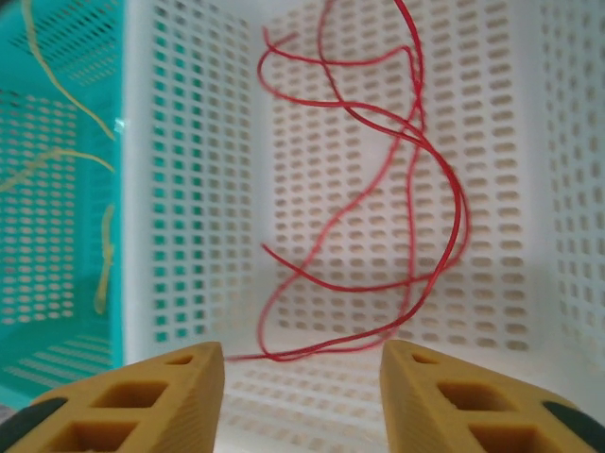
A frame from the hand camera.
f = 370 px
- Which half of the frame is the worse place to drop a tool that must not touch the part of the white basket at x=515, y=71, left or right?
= right
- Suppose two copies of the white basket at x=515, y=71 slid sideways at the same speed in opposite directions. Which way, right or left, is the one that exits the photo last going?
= left
